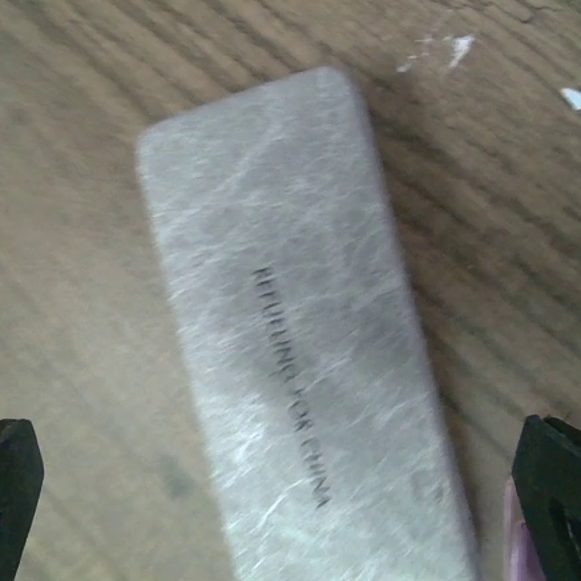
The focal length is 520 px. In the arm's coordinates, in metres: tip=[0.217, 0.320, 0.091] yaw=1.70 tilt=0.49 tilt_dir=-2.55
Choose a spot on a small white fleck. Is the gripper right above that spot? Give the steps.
Small white fleck: pixel (580, 101)
Spot straight below the gripper: (315, 390)
Offset right in the image ≈ 0.073 m
Offset up in the image ≈ 0.081 m
Image right, in the arm's axes = (cos(yaw), sin(yaw)) = (cos(1.70), sin(1.70)) = (-0.129, 0.992)
Image up, in the arm's axes = (-sin(yaw), cos(yaw)) = (-0.992, -0.129)
Move = offset right * image right + offset up * image up = 0.073 * (-0.129, 0.992) + 0.081 * (-0.992, -0.129) = (-0.090, 0.062) m
Goal = tip + move = (0.217, 0.320) + (-0.090, 0.062) = (0.127, 0.382) m
Length of the move = sqrt((-0.090)^2 + 0.062^2) = 0.109 m
Lined up (within 0.02 m)? 0.109 >= 0.02, so no
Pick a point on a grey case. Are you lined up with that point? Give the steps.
Grey case: pixel (334, 475)
Spot straight below the gripper: (315, 390)
Offset right in the image ≈ 0.005 m
Offset up in the image ≈ -0.023 m
Image right, in the arm's axes = (cos(yaw), sin(yaw)) = (cos(1.70), sin(1.70)) = (-0.129, 0.992)
Image up, in the arm's axes = (-sin(yaw), cos(yaw)) = (-0.992, -0.129)
Move = offset right * image right + offset up * image up = 0.005 * (-0.129, 0.992) + (-0.023) * (-0.992, -0.129) = (0.022, 0.008) m
Goal = tip + move = (0.217, 0.320) + (0.022, 0.008) = (0.239, 0.328) m
Length of the move = sqrt(0.022^2 + 0.008^2) = 0.023 m
Lined up (within 0.02 m)? 0.023 >= 0.02, so no
